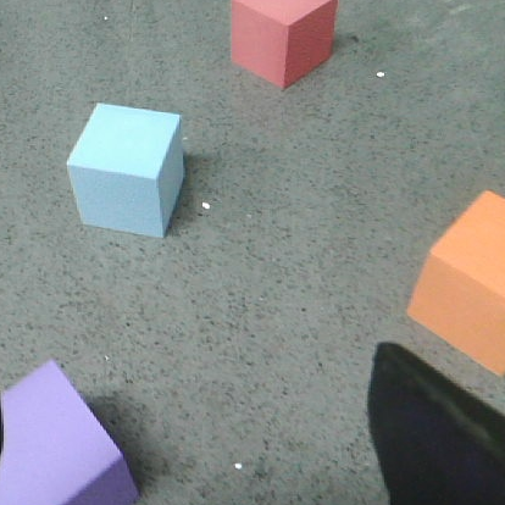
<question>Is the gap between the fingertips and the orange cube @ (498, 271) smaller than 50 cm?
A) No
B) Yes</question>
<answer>B</answer>
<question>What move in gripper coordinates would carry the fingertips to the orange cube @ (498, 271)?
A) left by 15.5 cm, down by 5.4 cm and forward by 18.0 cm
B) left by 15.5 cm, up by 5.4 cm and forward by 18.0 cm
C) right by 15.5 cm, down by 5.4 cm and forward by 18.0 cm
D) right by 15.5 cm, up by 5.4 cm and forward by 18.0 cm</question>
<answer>C</answer>
